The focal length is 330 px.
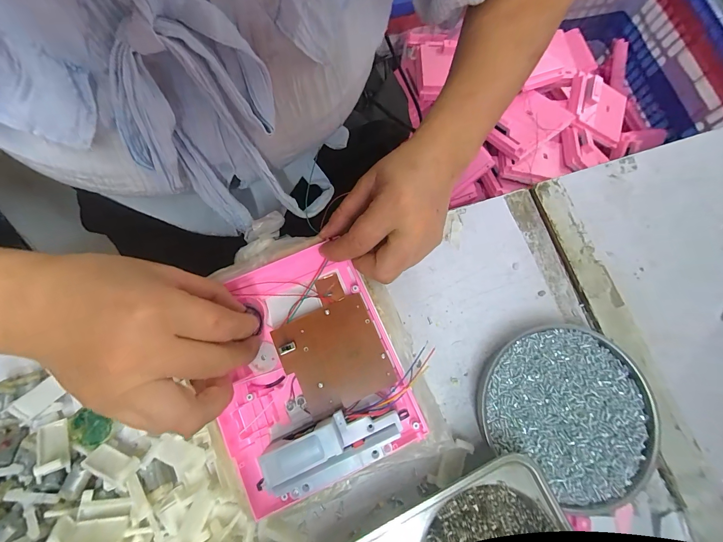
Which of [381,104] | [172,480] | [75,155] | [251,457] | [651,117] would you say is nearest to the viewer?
[75,155]

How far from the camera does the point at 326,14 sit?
0.192m

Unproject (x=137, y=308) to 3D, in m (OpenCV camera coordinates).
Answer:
(-0.109, 0.018, 0.159)

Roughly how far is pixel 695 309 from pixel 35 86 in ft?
1.630

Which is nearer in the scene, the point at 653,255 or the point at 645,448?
the point at 645,448

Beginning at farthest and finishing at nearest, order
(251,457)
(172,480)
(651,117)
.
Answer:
(651,117)
(172,480)
(251,457)

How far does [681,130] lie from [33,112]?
118.8cm

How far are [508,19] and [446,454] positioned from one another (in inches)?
14.35

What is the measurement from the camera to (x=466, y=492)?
23.5cm

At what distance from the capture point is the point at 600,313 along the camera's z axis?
0.292m

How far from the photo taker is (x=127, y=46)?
0.488 ft

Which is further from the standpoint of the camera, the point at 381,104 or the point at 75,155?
the point at 381,104

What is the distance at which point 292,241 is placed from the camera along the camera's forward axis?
274 mm

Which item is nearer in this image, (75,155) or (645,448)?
(75,155)

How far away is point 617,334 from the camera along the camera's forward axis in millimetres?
287

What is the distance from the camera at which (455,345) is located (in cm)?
29.0

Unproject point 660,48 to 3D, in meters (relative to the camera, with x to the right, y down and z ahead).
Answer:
(0.758, -0.564, 0.827)

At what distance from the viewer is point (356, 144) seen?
0.411 metres

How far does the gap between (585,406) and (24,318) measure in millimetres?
375

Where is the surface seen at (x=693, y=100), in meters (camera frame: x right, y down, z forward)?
(0.795, -0.409, 0.781)

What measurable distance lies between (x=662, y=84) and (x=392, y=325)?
108.0cm

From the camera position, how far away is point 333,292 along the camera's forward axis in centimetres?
26.5

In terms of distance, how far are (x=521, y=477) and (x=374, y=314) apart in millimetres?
154
